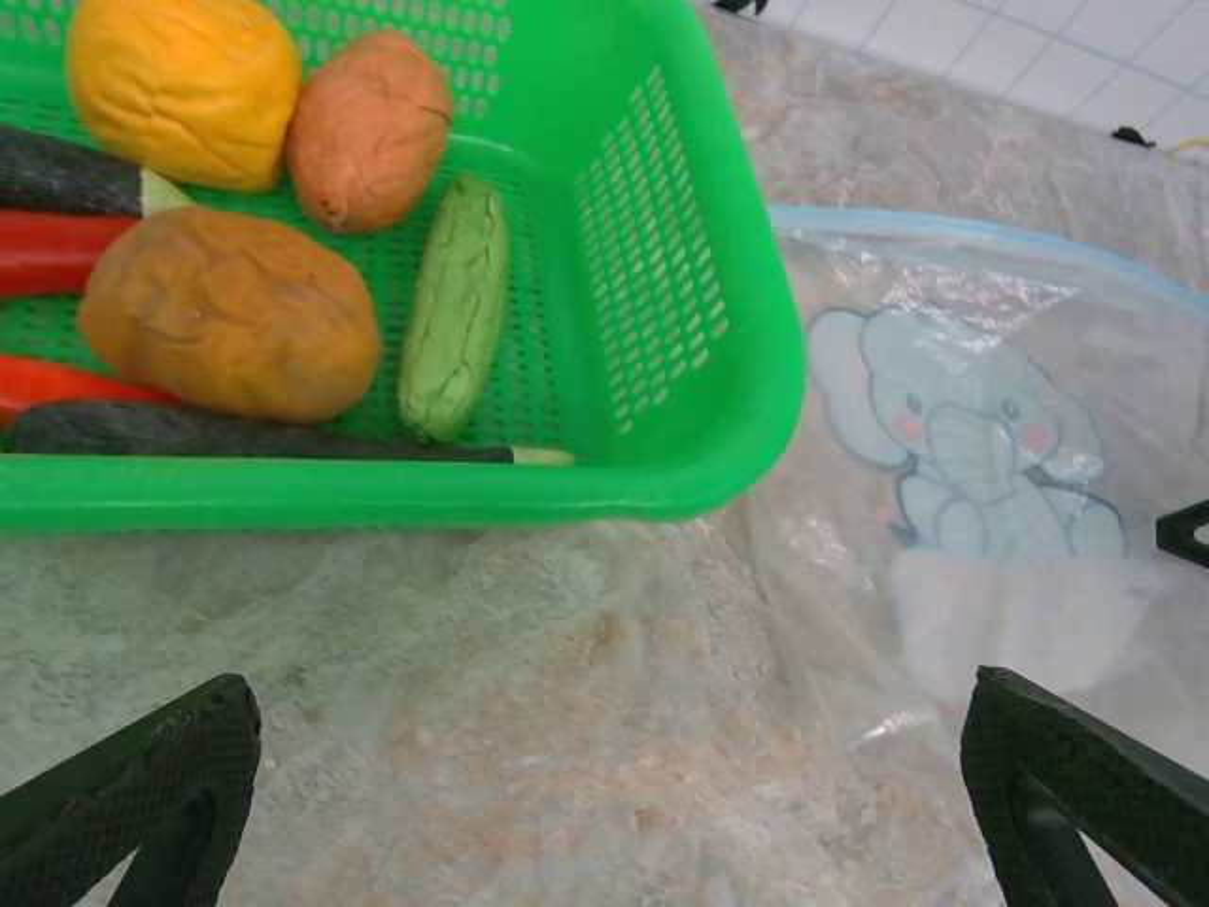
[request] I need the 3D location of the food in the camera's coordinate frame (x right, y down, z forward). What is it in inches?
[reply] (-4.2, -1.6, 8.2)
